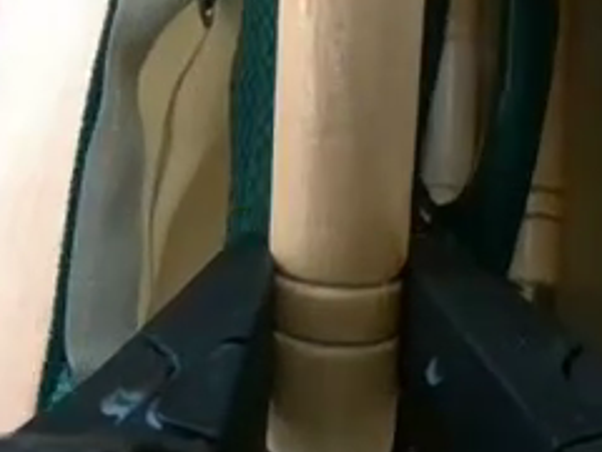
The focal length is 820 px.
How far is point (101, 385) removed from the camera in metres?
0.07

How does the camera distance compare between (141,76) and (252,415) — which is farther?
(141,76)

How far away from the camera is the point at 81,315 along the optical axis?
0.377 feet

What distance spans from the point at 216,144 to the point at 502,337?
5.9cm

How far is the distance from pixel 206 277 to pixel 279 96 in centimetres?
2.3

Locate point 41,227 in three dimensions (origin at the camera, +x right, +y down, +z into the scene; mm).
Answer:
(-93, 0, 286)

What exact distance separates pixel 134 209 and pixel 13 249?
0.621ft

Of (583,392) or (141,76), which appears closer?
(583,392)

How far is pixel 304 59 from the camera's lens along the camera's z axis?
94 millimetres

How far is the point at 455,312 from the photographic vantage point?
0.08 meters

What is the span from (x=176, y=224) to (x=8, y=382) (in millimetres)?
187

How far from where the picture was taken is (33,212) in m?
0.29

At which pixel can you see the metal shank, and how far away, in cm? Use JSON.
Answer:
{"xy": [334, 347], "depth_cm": 9.8}

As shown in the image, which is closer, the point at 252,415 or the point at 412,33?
the point at 252,415

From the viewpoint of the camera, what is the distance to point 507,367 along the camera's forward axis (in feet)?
0.23

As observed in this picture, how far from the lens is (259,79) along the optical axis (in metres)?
0.12

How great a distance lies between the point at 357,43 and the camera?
92mm

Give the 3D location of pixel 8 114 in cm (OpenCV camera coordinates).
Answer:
(-11.1, -4.2, 29.9)
